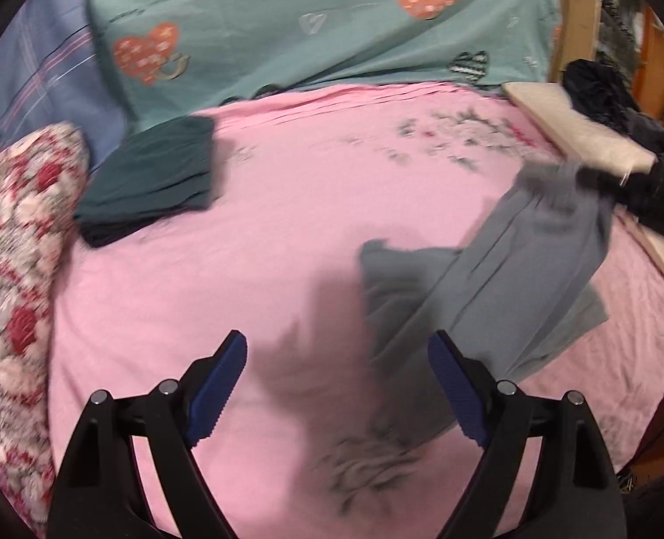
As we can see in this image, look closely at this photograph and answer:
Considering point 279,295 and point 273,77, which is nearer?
point 279,295

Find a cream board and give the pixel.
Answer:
[577,118]

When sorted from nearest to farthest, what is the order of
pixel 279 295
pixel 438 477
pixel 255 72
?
pixel 438 477 < pixel 279 295 < pixel 255 72

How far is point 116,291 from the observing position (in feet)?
0.849

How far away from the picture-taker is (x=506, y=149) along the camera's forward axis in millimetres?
377

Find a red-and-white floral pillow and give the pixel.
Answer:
(21, 263)

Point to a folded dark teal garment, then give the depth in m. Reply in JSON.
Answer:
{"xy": [151, 175], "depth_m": 0.274}

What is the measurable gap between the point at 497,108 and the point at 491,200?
0.385 metres

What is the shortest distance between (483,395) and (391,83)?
601mm

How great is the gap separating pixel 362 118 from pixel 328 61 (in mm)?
161

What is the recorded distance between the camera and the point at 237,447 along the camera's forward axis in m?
0.170

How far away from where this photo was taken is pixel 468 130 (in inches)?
15.94

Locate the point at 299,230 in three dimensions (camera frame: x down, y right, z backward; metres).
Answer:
(-0.043, -0.036, -0.292)

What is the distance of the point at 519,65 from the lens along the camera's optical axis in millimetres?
472

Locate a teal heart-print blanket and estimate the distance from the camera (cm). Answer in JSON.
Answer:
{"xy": [314, 40], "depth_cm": 38.5}

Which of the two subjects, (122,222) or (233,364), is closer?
(233,364)

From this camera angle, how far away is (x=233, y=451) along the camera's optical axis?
0.168m

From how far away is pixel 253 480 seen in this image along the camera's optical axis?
153 mm

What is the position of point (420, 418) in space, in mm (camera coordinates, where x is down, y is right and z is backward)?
(113, 66, -172)

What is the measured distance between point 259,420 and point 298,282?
13.2 centimetres

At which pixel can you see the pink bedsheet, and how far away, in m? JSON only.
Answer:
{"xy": [270, 227], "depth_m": 0.296}

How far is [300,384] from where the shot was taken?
0.658 ft
